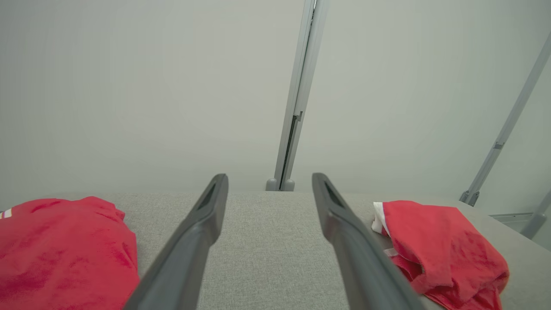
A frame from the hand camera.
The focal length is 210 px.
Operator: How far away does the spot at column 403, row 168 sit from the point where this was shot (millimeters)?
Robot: The camera is 909 mm from the spot at column 403, row 168.
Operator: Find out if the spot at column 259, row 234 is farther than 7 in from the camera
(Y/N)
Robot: Y
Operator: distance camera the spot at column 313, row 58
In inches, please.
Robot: The camera is 25.8 in from the spot at column 313, row 58.
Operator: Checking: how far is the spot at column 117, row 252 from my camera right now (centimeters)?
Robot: Close to 21.5 cm.
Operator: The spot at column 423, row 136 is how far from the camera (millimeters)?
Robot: Close to 862 mm.
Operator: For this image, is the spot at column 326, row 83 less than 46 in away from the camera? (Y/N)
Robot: Y
